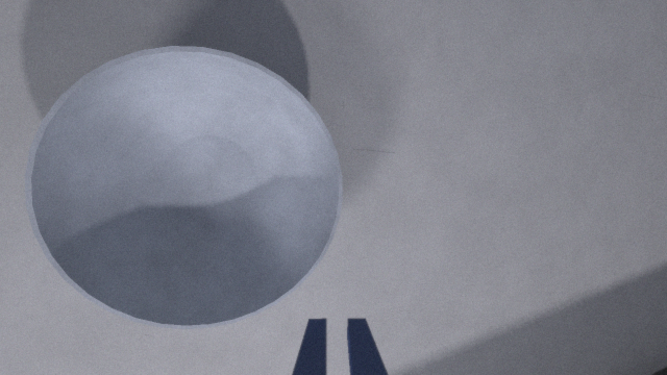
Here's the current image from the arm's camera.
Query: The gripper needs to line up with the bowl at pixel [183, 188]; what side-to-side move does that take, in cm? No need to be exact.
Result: Just about 12 centimeters left.
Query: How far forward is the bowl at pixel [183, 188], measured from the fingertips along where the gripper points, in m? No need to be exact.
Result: Still 0.15 meters.
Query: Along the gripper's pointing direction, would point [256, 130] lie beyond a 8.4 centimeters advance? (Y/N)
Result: Y.
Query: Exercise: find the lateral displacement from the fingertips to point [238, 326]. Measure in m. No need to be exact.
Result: Close to 0.09 meters left.
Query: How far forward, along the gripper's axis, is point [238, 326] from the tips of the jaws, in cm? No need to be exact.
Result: About 16 centimeters, forward only.
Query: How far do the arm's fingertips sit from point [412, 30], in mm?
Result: 271 millimeters away.
